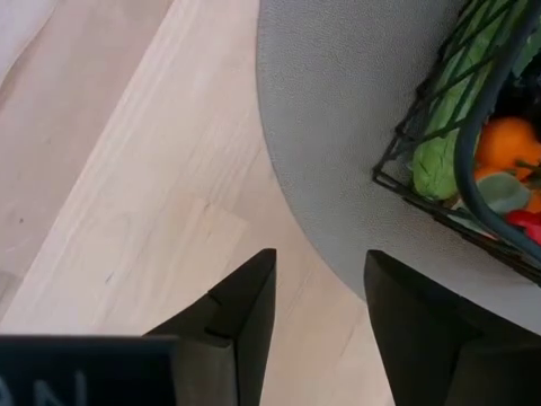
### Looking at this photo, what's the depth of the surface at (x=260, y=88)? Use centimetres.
Roughly 21.7 centimetres from the viewpoint.

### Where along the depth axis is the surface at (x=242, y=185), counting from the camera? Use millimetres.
About 219 millimetres from the camera.

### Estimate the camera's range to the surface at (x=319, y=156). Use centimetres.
Somewhere near 22.5 centimetres.

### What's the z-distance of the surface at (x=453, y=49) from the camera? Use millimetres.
196 millimetres or so.

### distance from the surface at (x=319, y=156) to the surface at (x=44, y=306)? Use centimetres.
Around 17.7 centimetres, point to point.

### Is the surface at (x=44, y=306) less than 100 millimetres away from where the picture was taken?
No.

